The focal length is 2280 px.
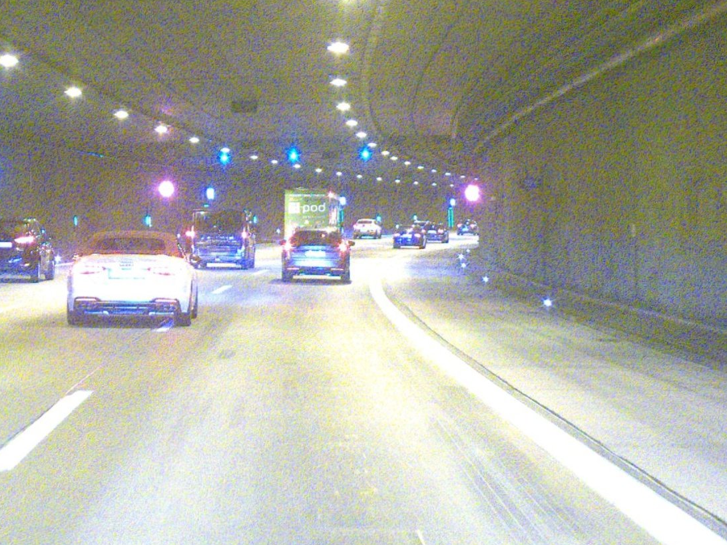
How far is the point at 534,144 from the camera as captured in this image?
6011cm

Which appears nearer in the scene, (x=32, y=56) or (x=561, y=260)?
(x=32, y=56)

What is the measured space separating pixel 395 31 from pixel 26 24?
678 centimetres

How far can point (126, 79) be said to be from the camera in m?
56.5

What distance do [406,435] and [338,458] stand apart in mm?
1939

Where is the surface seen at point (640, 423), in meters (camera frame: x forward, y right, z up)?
(17.55, 2.12, -1.15)

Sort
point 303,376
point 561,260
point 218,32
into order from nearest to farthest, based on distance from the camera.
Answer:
point 303,376 → point 218,32 → point 561,260

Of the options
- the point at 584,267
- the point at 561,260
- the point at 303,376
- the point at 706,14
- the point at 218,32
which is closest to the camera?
the point at 303,376

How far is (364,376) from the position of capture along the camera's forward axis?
2268 centimetres

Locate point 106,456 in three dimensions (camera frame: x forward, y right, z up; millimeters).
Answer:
(14728, -1660, -1181)

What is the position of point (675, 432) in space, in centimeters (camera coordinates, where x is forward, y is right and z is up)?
(1691, 230, -117)

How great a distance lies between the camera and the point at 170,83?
5790cm

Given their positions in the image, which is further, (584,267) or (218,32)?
(584,267)

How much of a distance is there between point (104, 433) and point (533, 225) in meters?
45.9

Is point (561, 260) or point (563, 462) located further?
point (561, 260)

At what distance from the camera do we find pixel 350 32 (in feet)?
142

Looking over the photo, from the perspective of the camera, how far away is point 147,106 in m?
67.5

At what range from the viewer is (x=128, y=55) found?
1902 inches

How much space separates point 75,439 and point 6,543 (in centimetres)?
510

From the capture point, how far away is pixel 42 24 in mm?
40027

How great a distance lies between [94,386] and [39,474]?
7040mm

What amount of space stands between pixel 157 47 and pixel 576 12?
11102mm

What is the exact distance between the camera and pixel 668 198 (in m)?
35.3
